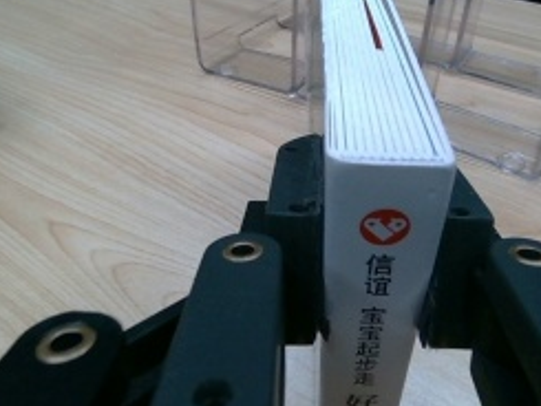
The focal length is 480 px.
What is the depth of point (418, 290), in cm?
7.7
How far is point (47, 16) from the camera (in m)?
0.425
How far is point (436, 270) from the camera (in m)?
0.077
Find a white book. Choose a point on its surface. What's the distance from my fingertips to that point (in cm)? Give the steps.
Where the fingertips would meet: at (357, 191), depth ≈ 11.2 cm
White book: at (389, 168), depth ≈ 6.6 cm
Forward = object depth - fingertip depth = 6.6 - 11.2 = -4.6 cm
Right of the fingertips ≈ 0.1 cm
Down from the fingertips ≈ -0.6 cm
Distance = √(forward² + right² + down²) = √((-4.6)² + 0.1² + (-0.6)²) = 4.6 cm
